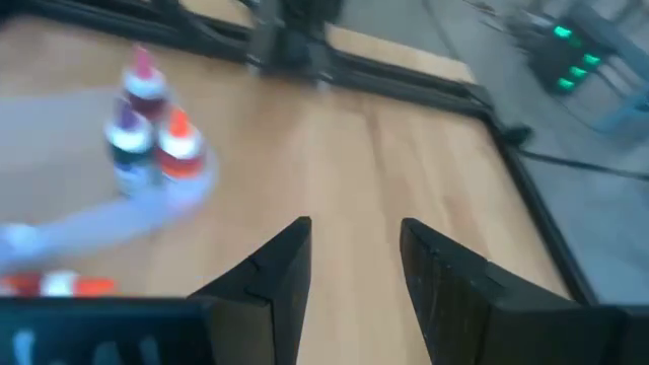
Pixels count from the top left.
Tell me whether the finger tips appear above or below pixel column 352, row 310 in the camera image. Above.
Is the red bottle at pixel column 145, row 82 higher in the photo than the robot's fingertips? Yes.
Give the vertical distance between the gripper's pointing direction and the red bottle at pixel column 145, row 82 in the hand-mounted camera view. 0.037 meters up.
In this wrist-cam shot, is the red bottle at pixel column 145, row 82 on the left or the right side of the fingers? Left.
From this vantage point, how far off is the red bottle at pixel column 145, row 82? 0.279 meters.
